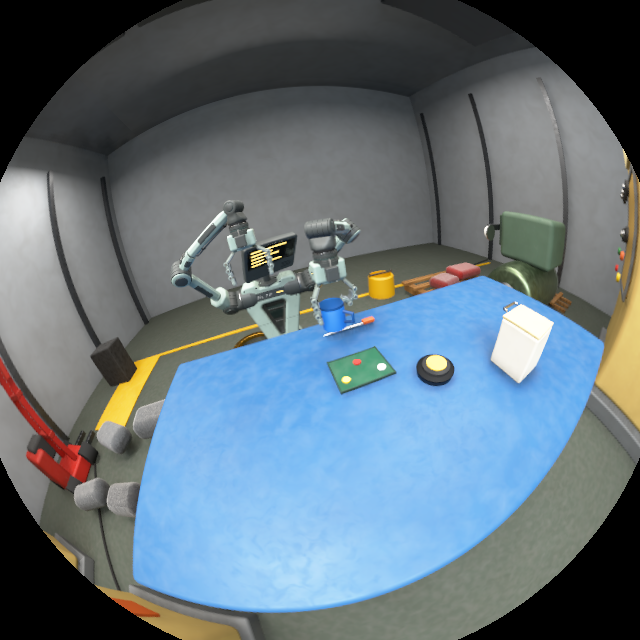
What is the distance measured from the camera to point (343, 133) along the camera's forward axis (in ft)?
11.86

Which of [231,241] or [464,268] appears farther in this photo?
[464,268]

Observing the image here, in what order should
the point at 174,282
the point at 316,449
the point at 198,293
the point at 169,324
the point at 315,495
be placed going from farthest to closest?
the point at 198,293, the point at 169,324, the point at 174,282, the point at 316,449, the point at 315,495

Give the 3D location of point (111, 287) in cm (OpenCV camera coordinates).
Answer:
(-450.9, -70.3, 289.9)

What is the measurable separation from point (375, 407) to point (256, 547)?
385 mm

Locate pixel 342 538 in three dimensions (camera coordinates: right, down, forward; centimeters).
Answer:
(3.6, 34.7, 20.2)

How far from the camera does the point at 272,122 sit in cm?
315.7

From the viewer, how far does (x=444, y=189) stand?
4.16m

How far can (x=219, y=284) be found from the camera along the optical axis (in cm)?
459.3

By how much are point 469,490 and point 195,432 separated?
2.051 feet

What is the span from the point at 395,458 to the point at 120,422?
2.72m

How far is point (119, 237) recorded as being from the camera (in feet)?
10.45

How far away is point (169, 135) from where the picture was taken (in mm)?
2566

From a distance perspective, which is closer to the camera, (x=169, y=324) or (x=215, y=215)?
(x=169, y=324)

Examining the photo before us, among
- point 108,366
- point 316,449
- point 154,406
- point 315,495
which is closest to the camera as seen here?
point 315,495

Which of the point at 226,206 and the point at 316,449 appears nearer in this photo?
the point at 316,449

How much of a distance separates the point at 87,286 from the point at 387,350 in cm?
489.3

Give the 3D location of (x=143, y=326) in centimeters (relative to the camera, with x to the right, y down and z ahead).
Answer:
(-439.3, 16.2, 393.2)

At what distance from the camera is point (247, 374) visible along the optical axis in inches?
24.13

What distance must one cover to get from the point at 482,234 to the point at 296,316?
5.11 meters

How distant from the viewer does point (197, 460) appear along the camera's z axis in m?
0.35

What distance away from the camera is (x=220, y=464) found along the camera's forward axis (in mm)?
349

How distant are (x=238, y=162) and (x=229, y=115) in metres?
1.36
